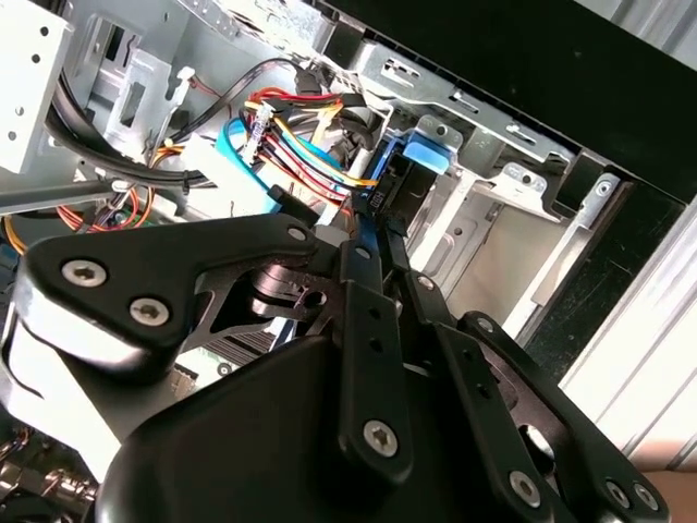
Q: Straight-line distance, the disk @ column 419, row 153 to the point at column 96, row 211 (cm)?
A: 24.5
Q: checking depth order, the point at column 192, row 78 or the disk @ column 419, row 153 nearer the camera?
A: disk @ column 419, row 153
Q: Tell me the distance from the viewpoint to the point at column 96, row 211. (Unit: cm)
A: 29.7
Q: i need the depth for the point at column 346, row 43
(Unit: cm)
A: 14.4
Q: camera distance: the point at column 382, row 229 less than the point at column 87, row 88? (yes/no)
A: Yes
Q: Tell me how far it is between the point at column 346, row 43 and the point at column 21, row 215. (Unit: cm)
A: 32.5
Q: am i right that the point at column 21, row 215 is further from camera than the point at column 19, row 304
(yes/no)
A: Yes
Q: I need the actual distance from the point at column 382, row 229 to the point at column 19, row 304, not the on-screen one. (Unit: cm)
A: 10.1
